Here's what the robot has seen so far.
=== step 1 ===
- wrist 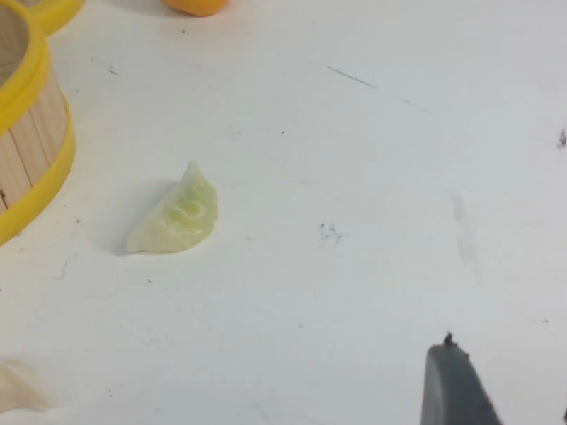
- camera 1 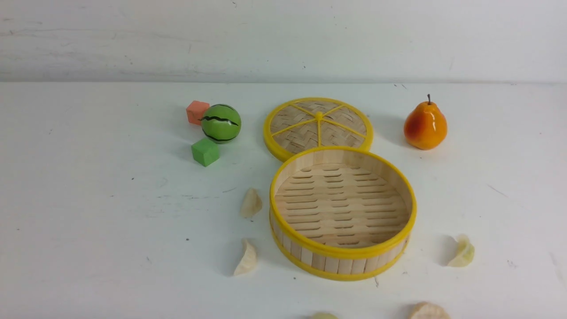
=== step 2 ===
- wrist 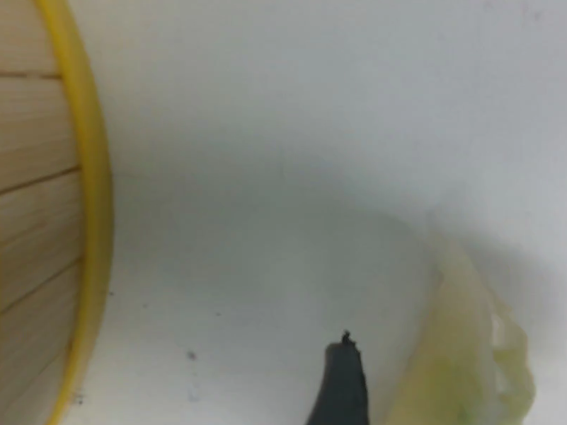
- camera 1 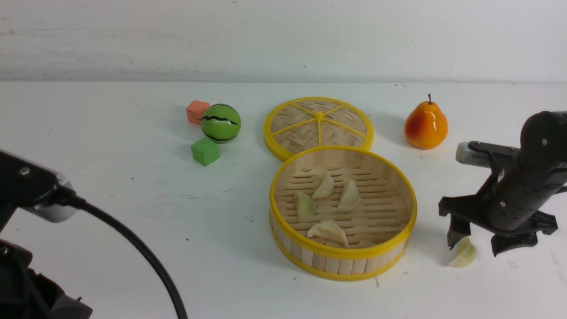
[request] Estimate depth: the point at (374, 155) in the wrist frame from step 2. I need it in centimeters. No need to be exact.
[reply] 14 centimetres.
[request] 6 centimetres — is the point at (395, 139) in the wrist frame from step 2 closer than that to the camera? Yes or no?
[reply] No.
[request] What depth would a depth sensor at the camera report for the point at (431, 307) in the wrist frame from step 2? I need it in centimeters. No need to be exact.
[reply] 15 centimetres.
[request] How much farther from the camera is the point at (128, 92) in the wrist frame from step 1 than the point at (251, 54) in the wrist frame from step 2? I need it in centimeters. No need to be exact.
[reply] 28 centimetres.
